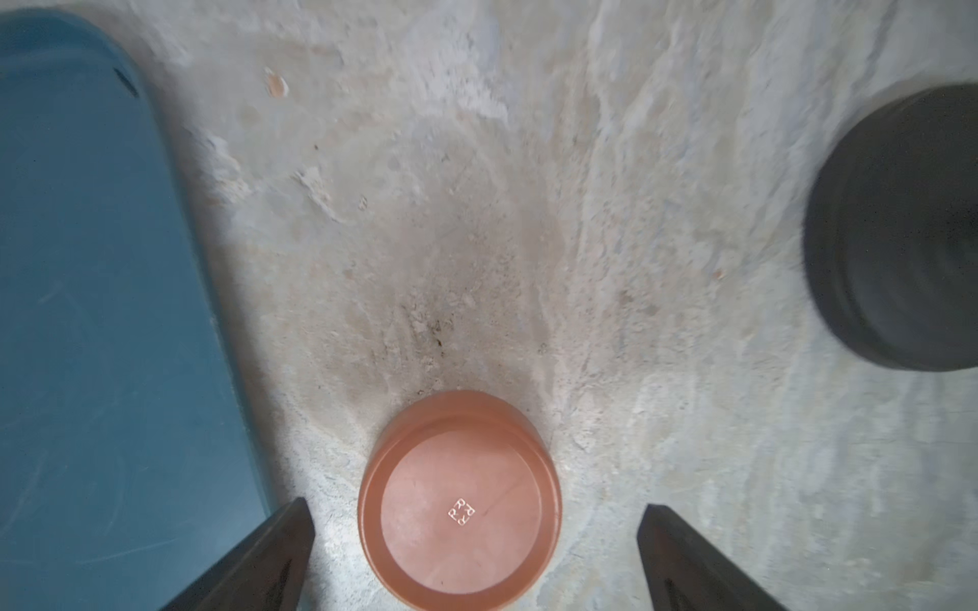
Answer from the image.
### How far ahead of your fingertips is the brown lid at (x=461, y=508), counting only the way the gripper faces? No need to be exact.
roughly 3 cm

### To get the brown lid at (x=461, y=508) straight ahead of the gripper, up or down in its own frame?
down

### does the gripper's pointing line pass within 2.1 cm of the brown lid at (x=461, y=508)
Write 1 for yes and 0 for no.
0

